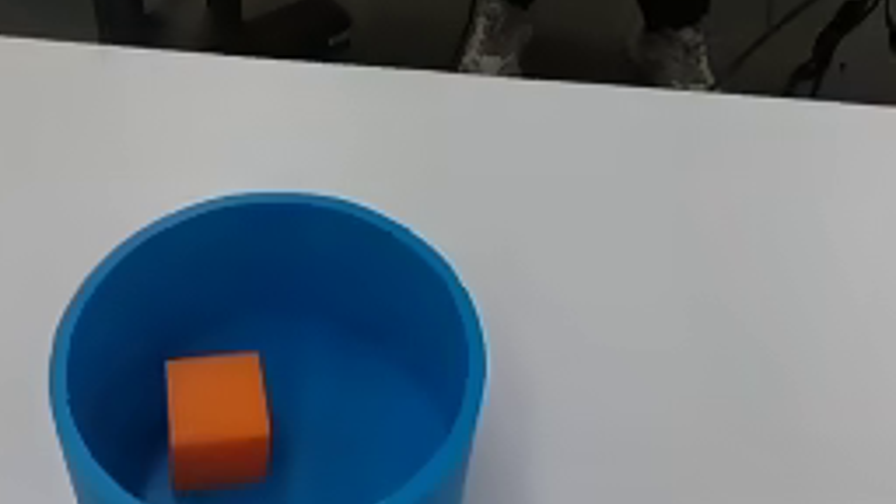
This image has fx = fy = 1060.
Query: Let's figure out how wide the orange cube is. A rough figure will do.
Result: approximately 4 centimeters
